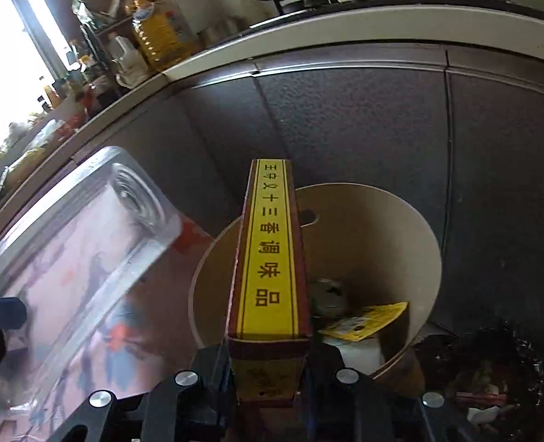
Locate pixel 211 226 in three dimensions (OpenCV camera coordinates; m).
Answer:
(-0.220, 0.019, 1.022)

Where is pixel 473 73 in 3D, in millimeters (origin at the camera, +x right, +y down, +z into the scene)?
(236, -184, 240)

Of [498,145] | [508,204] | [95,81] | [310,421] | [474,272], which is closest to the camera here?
[310,421]

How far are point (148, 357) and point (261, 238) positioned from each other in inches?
5.27

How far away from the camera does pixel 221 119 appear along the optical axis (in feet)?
2.425

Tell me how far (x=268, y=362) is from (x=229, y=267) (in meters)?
0.219

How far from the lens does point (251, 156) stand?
76.8cm

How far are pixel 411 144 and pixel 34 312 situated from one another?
0.616 m

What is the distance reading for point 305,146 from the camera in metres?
0.580

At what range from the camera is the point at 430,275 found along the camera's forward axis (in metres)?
0.206

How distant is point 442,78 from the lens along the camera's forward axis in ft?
0.915

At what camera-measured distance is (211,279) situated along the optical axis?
0.264 meters

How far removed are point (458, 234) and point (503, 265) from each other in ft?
0.340

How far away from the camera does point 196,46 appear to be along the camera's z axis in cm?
93.9

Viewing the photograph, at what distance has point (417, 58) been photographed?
28.4 cm

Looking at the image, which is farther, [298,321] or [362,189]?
[362,189]

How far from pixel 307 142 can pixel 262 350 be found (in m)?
0.538

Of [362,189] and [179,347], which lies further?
[362,189]

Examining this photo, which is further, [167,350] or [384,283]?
[384,283]

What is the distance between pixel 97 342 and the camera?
194mm

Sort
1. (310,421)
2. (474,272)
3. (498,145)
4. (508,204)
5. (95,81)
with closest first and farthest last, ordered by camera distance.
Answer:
(310,421) < (498,145) < (508,204) < (474,272) < (95,81)

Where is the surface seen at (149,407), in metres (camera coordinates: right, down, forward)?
(-0.034, 0.051, 0.061)

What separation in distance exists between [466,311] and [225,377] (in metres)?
0.634
